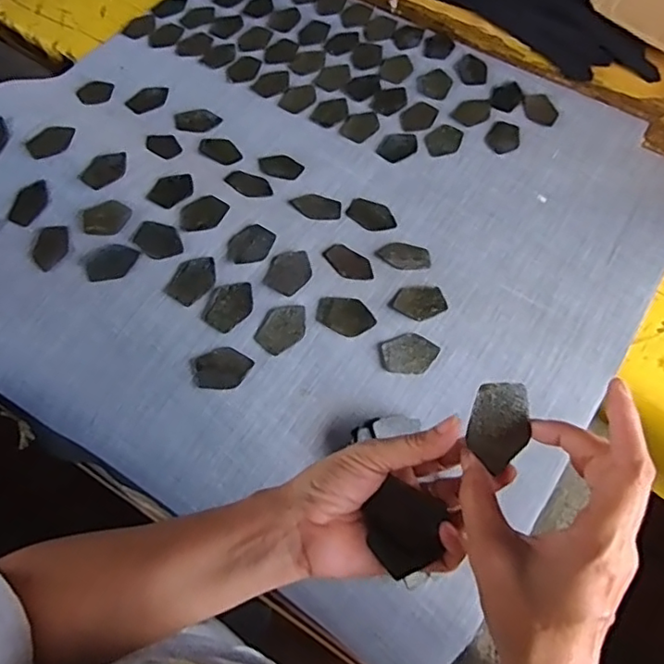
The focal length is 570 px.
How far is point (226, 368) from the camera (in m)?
0.527
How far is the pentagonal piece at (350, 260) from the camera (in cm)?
58.7
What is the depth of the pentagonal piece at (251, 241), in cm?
58.1
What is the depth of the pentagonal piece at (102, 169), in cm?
61.7
